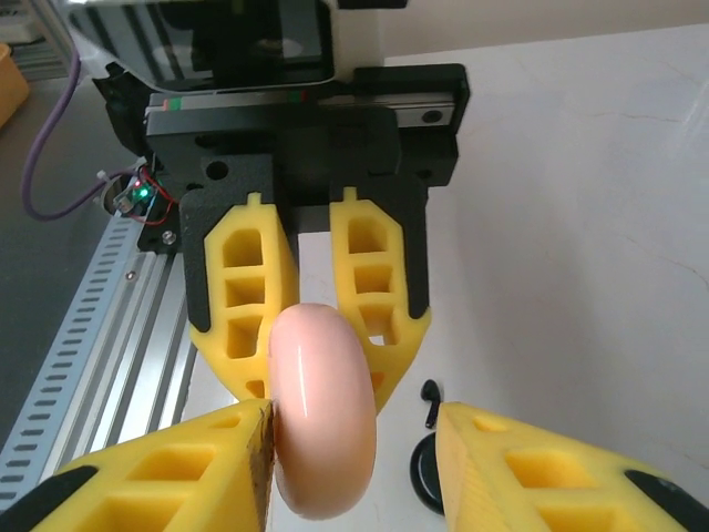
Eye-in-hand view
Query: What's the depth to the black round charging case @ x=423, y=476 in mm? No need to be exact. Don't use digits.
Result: two hundred sixty-four millimetres
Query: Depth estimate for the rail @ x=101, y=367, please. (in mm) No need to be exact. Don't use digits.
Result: three hundred fifty-nine millimetres
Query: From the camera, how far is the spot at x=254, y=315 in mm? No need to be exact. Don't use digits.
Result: one hundred fifteen millimetres
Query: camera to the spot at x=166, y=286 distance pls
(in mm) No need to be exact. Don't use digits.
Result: four hundred six millimetres
